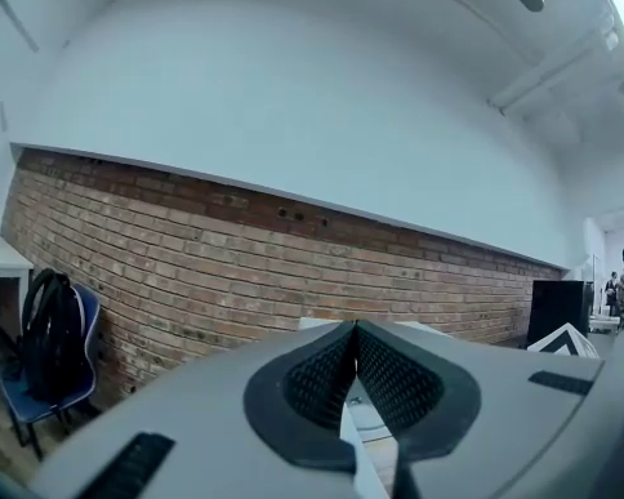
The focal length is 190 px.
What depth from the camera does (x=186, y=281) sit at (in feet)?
2.635

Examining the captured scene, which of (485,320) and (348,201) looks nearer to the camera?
(348,201)

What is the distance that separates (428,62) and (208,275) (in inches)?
79.39

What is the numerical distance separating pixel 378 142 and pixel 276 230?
25.20 inches

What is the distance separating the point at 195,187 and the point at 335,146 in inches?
26.18

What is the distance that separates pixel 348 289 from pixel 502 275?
4.147 ft

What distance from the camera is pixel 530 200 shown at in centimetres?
102.7

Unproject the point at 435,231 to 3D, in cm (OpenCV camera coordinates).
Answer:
(62.0, -8.3, 85.8)

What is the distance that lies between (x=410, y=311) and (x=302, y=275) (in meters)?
0.601

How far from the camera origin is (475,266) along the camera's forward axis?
40.00 inches

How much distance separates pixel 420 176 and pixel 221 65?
119.1cm

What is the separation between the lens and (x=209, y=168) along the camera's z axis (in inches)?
27.91

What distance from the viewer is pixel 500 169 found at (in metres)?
0.969

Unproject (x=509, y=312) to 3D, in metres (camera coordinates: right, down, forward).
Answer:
(1.548, 0.571, 1.059)

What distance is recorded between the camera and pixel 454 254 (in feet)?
3.260

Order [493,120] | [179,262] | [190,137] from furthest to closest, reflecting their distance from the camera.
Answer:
[493,120] → [179,262] → [190,137]

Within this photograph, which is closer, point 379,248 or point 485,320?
point 379,248

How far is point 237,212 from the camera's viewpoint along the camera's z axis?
84.8cm

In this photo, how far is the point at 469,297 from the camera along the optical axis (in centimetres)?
99.6

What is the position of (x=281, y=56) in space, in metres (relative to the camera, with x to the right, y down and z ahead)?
(-0.213, -1.015, 0.764)

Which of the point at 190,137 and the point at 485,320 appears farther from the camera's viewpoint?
the point at 485,320

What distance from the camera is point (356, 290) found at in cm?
89.7

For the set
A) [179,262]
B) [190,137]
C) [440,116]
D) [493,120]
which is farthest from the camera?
[493,120]
